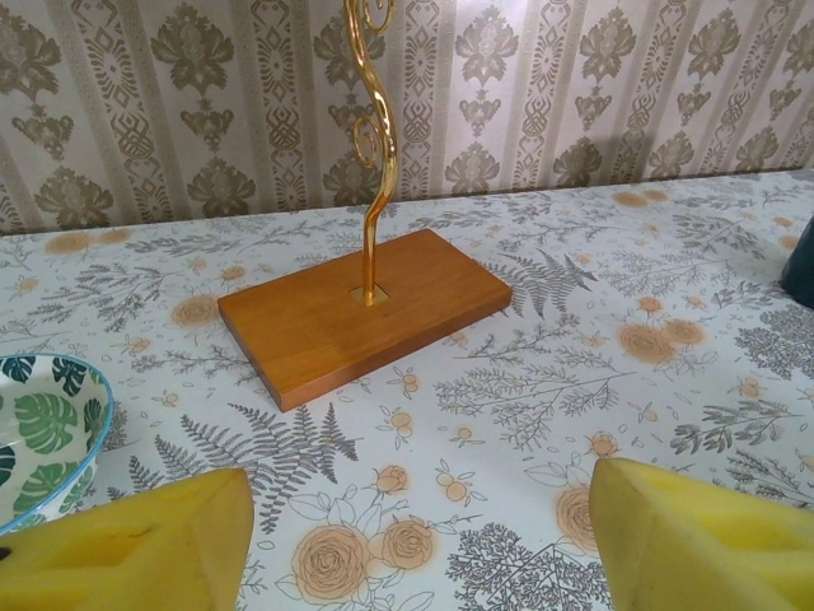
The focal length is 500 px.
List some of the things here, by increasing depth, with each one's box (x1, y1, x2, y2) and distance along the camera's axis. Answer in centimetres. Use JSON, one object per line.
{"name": "white leaf-patterned bowl", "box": [0, 354, 114, 535], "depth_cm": 29.5}
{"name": "gold stand with wooden base", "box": [219, 0, 511, 411], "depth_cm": 36.6}

